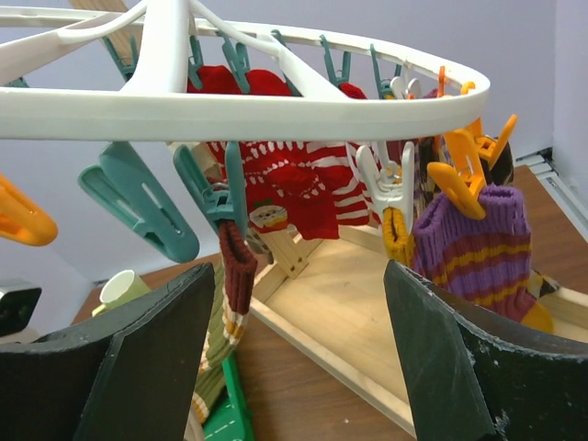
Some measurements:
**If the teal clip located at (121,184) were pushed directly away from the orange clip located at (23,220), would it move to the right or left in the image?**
Right

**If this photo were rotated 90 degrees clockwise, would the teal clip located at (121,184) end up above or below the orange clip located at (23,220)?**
Below

